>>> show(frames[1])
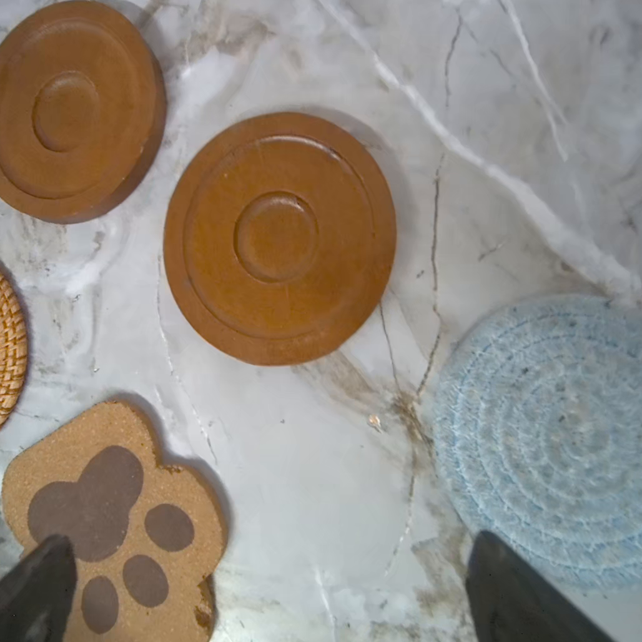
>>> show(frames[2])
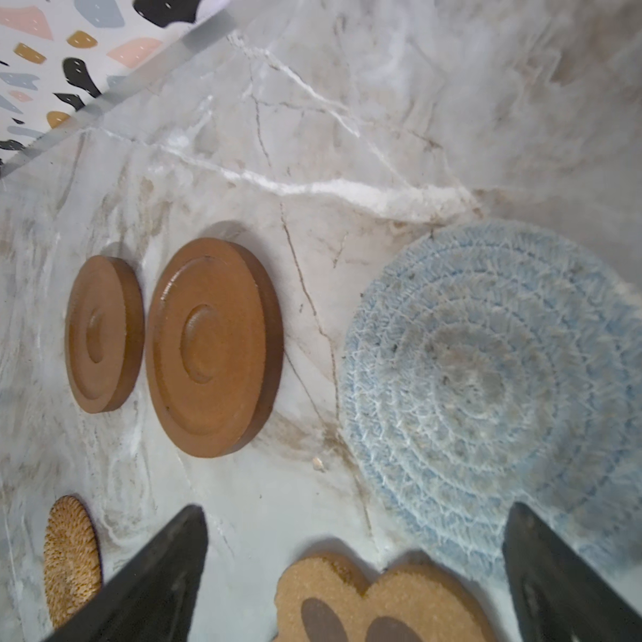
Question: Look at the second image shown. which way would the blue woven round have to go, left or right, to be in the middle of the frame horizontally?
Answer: left

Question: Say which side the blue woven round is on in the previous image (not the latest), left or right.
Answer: right

